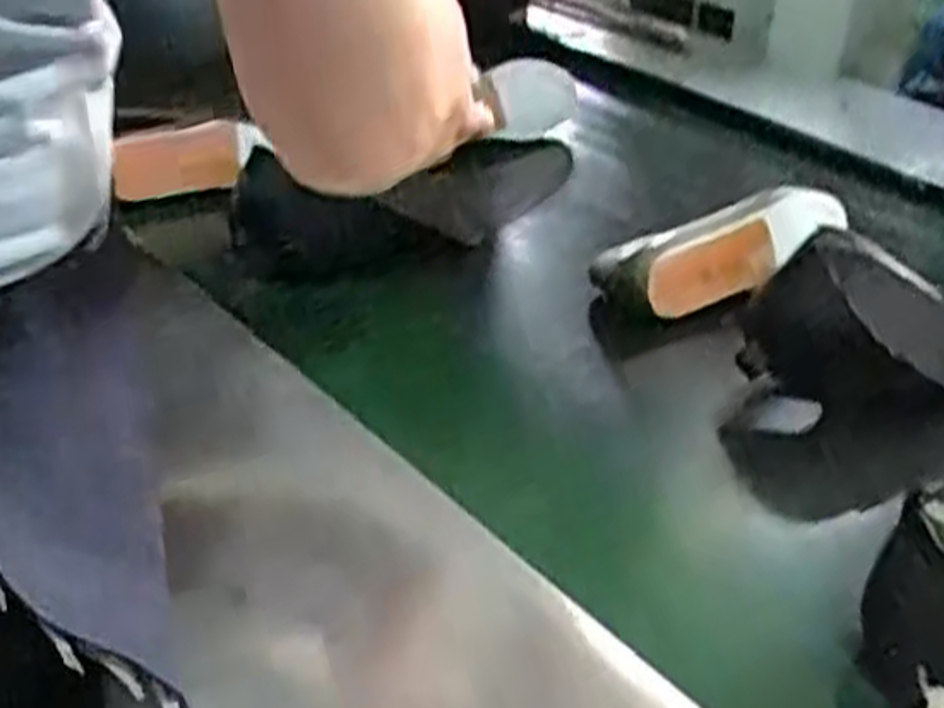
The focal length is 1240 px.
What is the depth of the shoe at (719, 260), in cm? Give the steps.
Edges: (591, 315), (848, 218)
Actual size across the view ≈ 24.0 cm
Apparent size = √((848 - 591)² + (315 - 218)²) = 275 px
Distance from the camera = focal length × actual size / apparent size = 1240 × 24.0 / 275 = 108.2 cm
